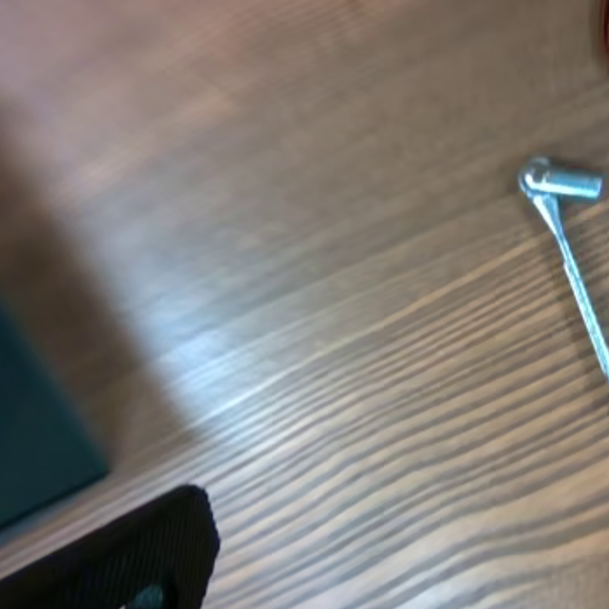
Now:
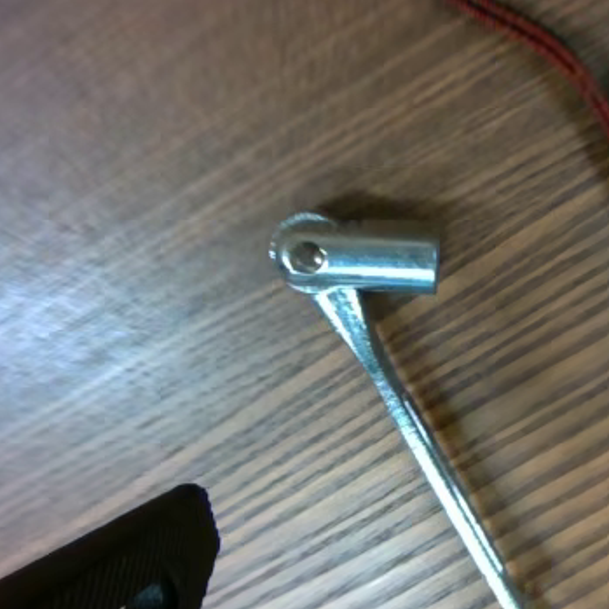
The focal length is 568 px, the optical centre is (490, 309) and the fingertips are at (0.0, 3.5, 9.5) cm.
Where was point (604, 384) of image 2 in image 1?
out of view
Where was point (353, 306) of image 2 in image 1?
[555, 206]
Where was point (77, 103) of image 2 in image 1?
[430, 105]
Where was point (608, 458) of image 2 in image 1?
out of view
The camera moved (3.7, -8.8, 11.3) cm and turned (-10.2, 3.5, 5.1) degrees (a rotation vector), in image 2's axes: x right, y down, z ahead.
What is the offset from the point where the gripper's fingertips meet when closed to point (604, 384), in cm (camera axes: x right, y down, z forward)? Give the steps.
Match in image 1: out of view, so can't triangulate
Depth by eye ≈ 14.1 cm
Right of the camera = (x - centre x) × depth / focal length = (604 - 490) × 14.1 / 568 = 2.8 cm
Down from the camera = (y - centre y) × depth / focal length = (384 - 309) × 14.1 / 568 = 1.9 cm
From the fingertips = (right, down, depth) - fingertips = (2.8, 1.9, 14.1) - (0.0, 3.5, 9.5) = (2.8, -1.6, 4.6) cm
Is that point where the fingertips would close? no
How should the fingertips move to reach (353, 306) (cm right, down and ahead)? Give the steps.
Match in image 1: (555, 206)
Lens distortion: small
Corrected for the turn = (555, 206) rotated by (10.2, -3.5, -5.1) degrees = (508, 94)
Shift in y = 94 - 306 = -212 px
Pixels from centre = 94 - 309 = -215 px
Depth = (focal length × move down - pixels from centre × move ahead) / shift = (568 × (-8.8) - (-215) × 11.3) / (-212) = (-4998.4 - (-2429.5)) / (-212) = -2568.9 / (-212) = 12.1 cm
Right of the camera = (x - centre x) × depth / focal length = (353 - 490) × 12.1 / 568 = -2.9 cm
Down from the camera = (y - centre y) × depth / focal length = (306 - 309) × 12.1 / 568 = -0.1 cm
From the fingertips = (right, down, depth) - fingertips = (-2.9, -0.1, 12.1) - (0.0, 3.5, 9.5) = (-2.9, -3.6, 2.6) cm
Is that point where the fingertips would close? no
